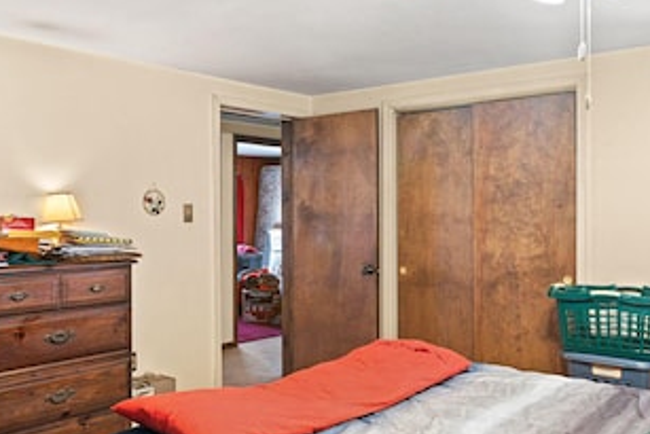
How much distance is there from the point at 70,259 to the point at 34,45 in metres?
1.18

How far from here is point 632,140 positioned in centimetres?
391

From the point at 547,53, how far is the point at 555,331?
5.31 feet

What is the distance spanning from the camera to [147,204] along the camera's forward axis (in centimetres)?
427

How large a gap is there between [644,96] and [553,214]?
2.71 ft

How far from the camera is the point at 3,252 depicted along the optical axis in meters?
3.27

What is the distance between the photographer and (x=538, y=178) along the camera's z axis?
4.34 m

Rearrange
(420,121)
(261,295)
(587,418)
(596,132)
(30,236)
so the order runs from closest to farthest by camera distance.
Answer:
(587,418)
(30,236)
(596,132)
(420,121)
(261,295)

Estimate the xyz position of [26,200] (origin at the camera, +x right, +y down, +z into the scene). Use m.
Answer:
(-1.55, -0.07, 3.74)

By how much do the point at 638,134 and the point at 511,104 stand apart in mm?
829

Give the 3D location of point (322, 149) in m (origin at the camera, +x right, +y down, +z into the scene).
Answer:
(-0.01, -0.48, 5.23)

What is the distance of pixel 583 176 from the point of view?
409cm

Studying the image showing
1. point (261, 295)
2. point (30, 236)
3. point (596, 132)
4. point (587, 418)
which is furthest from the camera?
point (261, 295)

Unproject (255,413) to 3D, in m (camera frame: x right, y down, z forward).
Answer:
(-0.19, 0.54, 1.87)

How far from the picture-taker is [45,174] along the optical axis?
381 cm

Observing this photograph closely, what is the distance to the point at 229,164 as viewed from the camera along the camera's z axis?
7380 millimetres

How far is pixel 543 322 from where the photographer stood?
4.24m

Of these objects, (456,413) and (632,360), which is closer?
(456,413)

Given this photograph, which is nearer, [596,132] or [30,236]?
[30,236]

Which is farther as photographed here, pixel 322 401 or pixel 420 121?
pixel 420 121

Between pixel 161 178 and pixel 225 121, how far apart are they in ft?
9.48

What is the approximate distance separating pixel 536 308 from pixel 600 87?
52.6 inches

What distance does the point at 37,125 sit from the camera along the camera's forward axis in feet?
12.4
